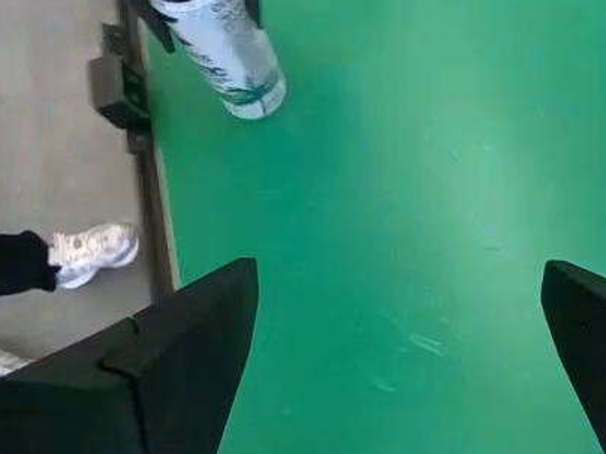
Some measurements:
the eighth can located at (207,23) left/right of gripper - Left.
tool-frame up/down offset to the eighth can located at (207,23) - Up 0.052 m.
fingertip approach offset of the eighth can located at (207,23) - 0.220 m.
